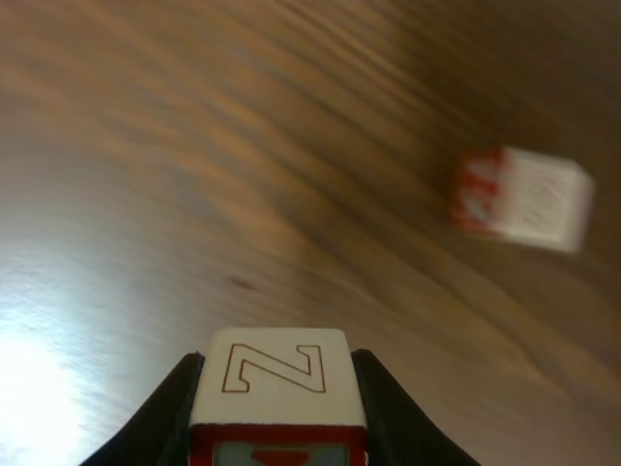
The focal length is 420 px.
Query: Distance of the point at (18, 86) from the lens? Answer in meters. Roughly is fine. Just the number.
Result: 0.14
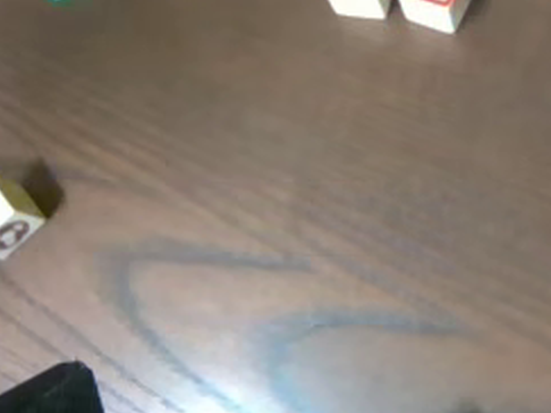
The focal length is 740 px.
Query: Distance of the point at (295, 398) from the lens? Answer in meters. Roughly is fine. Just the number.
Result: 0.37
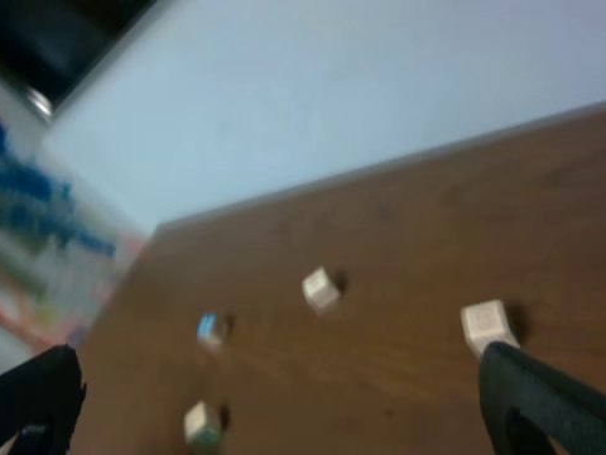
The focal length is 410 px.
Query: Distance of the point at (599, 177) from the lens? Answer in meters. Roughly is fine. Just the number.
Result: 0.40
